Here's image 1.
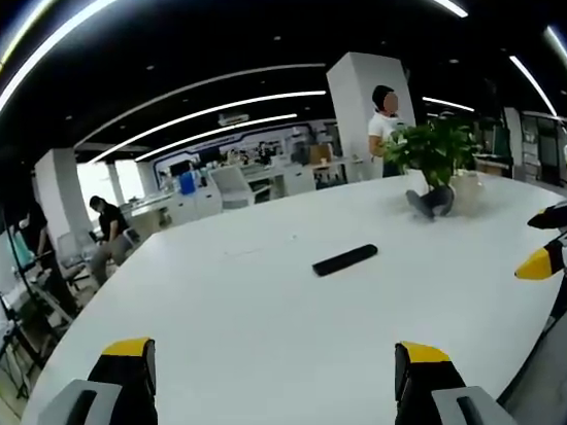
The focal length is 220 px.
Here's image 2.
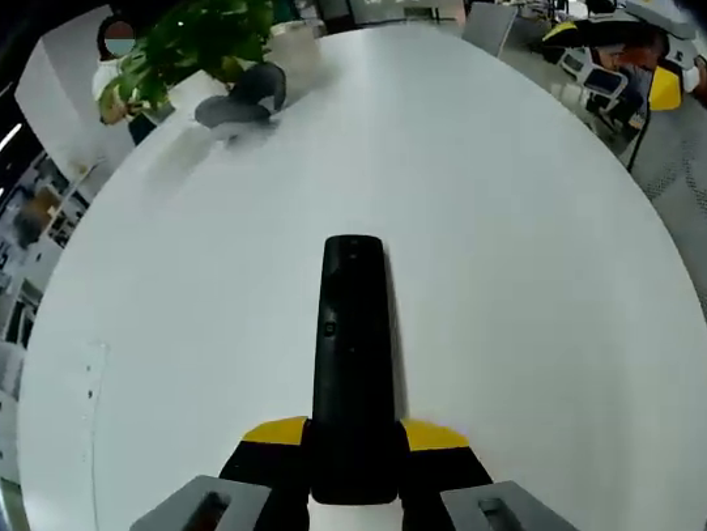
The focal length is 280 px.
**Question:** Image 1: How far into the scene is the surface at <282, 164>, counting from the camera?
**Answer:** Roughly 337 cm.

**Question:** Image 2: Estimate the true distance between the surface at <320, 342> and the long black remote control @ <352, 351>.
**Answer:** Close to 2 cm.

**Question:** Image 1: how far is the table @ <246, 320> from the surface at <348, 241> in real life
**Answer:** Somewhere around 33 cm.

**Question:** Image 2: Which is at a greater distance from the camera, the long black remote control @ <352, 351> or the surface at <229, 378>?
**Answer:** The surface at <229, 378> lies farther out.

